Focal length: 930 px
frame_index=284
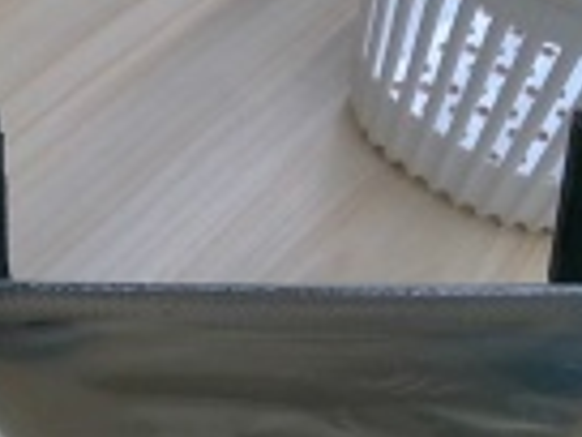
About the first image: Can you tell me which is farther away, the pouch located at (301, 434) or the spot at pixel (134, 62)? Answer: the spot at pixel (134, 62)
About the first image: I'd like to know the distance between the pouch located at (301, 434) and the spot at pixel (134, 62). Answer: 0.235 metres
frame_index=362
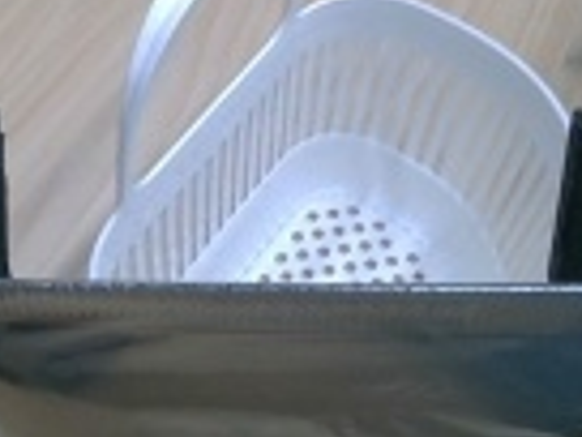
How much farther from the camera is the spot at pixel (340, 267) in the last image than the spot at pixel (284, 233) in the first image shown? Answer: 0.096 metres
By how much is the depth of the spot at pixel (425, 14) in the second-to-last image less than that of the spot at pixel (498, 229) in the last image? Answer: 0.119 metres
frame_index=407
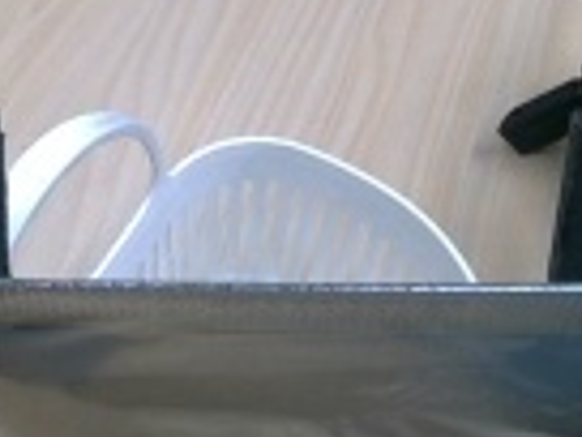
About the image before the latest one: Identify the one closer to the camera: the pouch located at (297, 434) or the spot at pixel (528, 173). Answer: the pouch located at (297, 434)
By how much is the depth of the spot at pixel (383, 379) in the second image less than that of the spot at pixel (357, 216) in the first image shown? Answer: 0.204 metres
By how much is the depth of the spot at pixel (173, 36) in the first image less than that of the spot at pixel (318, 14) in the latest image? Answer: 0.160 metres
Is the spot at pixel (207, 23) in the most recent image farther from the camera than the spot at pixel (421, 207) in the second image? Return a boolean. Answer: true
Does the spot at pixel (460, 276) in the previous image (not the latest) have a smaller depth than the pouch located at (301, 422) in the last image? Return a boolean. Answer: false
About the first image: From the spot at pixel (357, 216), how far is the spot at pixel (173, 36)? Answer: 0.087 metres
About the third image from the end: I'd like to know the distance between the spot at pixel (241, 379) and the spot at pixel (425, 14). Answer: 0.165 metres
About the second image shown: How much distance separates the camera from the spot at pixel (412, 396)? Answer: 0.074 metres
